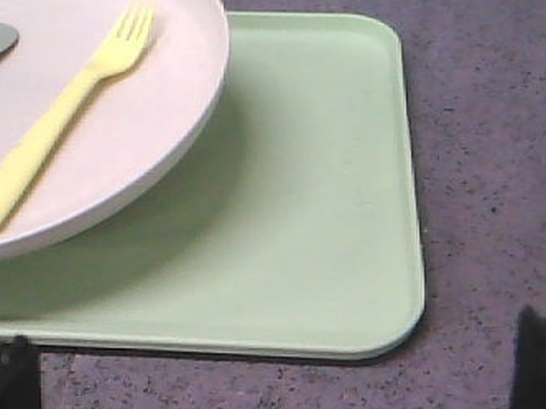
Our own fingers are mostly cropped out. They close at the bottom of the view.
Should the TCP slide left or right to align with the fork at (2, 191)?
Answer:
left
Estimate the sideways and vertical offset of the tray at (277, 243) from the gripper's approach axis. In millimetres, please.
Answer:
6 millimetres right; 97 millimetres down
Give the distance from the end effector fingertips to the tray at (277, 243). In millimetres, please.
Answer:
roughly 269 millimetres
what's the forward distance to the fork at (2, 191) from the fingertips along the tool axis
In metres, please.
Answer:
roughly 0.267 metres
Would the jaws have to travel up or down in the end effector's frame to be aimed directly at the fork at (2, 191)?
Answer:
down
